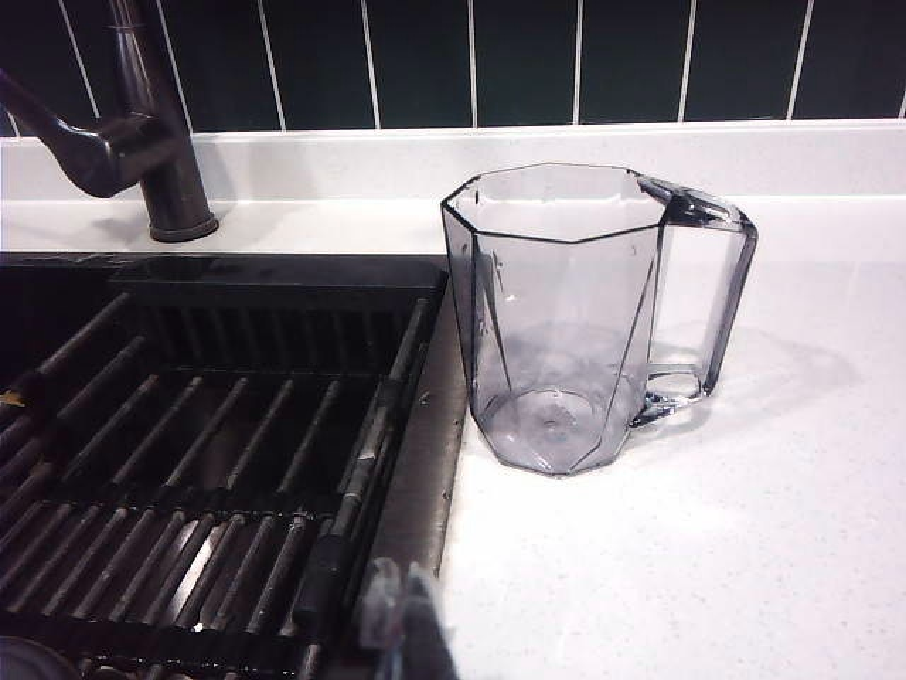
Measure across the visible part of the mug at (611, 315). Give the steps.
True size ≈ 10.3 cm
Endpoints: (591, 166), (628, 431)
Apparent size = √((628 - 591)² + (431 - 166)²) = 268 px
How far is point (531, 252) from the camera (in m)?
0.197
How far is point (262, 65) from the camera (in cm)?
49.7
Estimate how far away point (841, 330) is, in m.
0.332
